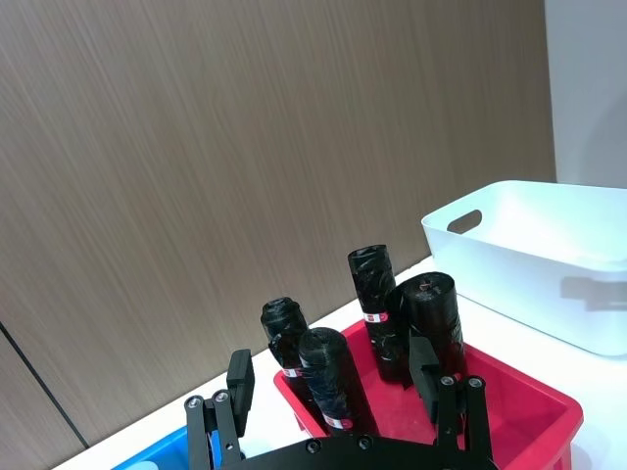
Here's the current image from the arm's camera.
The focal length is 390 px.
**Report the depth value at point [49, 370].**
47.8 cm

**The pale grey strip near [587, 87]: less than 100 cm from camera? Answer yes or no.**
yes

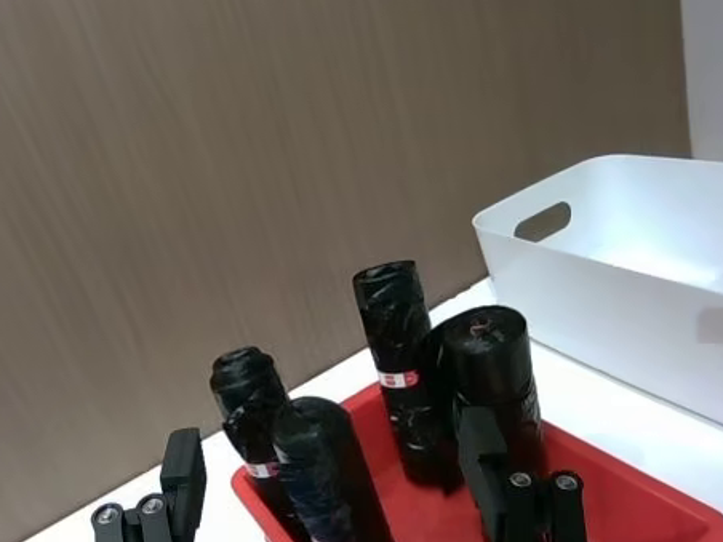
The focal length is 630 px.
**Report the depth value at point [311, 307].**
63.2 cm

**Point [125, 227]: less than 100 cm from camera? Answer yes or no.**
yes

